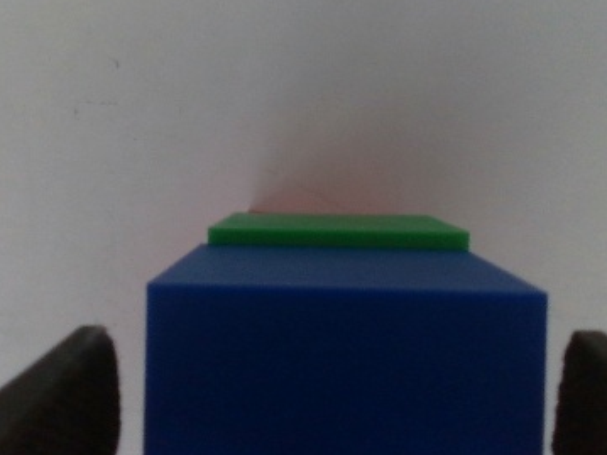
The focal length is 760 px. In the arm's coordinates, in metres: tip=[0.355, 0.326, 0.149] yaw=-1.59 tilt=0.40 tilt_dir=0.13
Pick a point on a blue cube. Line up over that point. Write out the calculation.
Blue cube: at (345, 367)
Going straight down, the gripper lands at: (338, 383)
Error right in the picture ≈ 0.002 m
Error up in the picture ≈ 0.003 m
Picture right, in the arm's axes = (cos(yaw), sin(yaw)) = (cos(-1.59), sin(-1.59)) = (-0.019, -1.000)
Picture up, in the arm's axes = (-sin(yaw), cos(yaw)) = (1.000, -0.019)
Move = error right * picture right + error up * picture up = 0.002 * (-0.019, -1.000) + 0.003 * (1.000, -0.019) = (0.003, -0.002) m
Target = tip + move = (0.355, 0.326) + (0.003, -0.002) = (0.358, 0.324) m
Length of the move = sqrt(0.003^2 + (-0.002)^2) = 0.004 m
Already lined up (within 0.02 m)? 0.004 < 0.02, so yes
